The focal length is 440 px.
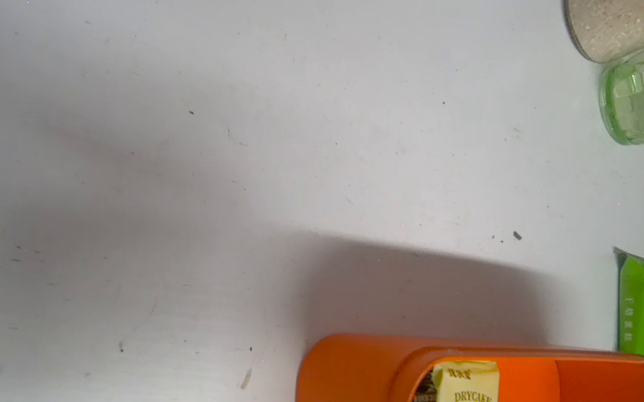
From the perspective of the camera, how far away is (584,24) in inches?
13.16

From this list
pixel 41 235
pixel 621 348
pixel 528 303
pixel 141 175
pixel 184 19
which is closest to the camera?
pixel 41 235

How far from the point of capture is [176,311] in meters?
0.158

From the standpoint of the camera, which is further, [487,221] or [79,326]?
[487,221]

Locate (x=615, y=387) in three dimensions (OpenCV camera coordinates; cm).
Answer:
(15.6, 9.6, 25.3)

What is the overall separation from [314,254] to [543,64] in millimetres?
214

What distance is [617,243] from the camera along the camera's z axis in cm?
34.2

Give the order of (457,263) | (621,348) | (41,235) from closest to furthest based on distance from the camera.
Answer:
(41,235)
(457,263)
(621,348)

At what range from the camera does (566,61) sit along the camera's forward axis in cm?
33.7

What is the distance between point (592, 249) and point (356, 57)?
213 millimetres

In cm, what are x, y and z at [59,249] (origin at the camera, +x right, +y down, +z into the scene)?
(-8.9, 1.5, 14.0)

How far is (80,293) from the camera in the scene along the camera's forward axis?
0.461ft

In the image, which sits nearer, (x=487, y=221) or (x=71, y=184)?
(x=71, y=184)

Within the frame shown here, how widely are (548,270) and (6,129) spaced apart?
0.294 m

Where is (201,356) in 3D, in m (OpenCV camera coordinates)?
(-0.047, 0.056, 0.160)

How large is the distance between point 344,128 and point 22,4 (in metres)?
0.135

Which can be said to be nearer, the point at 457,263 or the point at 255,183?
the point at 255,183

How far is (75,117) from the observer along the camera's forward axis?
150 millimetres

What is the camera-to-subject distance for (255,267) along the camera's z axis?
180mm

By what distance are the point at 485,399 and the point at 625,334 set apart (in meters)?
0.163

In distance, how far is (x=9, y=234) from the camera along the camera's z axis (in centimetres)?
13.2

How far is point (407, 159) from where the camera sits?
238mm

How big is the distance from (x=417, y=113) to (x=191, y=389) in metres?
0.171
